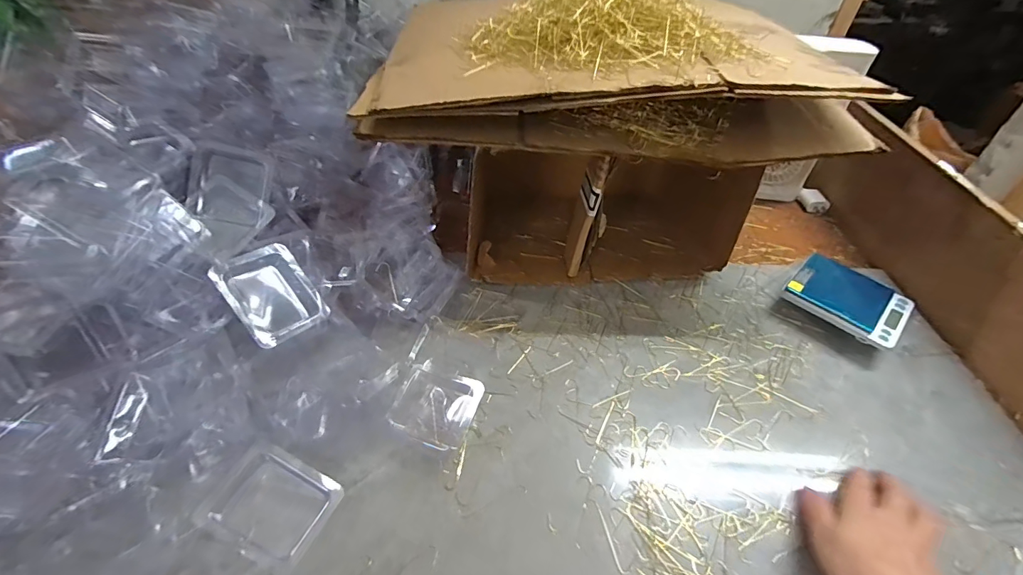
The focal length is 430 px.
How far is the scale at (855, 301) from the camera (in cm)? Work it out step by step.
Opposite edges: (793, 273), (904, 329)
Physical size ≈ 15.7 cm
Apparent size = √((904 − 793)² + (329 − 273)²) = 124 px
Depth = focal length × physical size / apparent size = 430 × 15.7 / 124 = 54.4 cm
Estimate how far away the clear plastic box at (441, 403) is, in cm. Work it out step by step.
Opposite edges: (458, 375), (426, 446)
Physical size ≈ 8.1 cm
Apparent size = √((458 − 426)² + (446 − 375)²) = 78 px
Depth = focal length × physical size / apparent size = 430 × 8.1 / 78 = 44.7 cm
